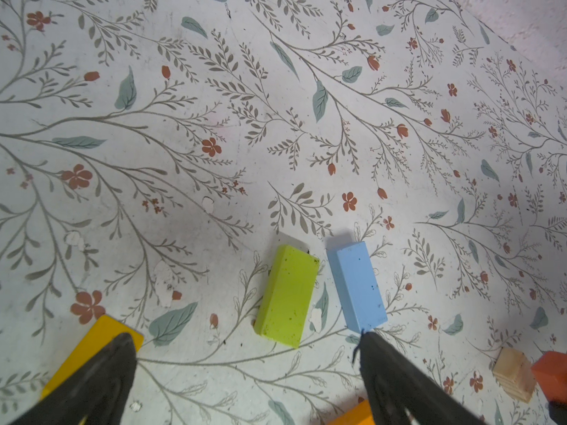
Suppose the robot picks up the yellow block near (x=108, y=328), then the green block near (x=280, y=321). Which way does its hand move between the picks, right or left?
A. right B. left
A.
Which appears later when sweeping across the photo from left to right, the yellow block near (x=108, y=328) or the green block near (x=280, y=321)?
A. the green block B. the yellow block
A.
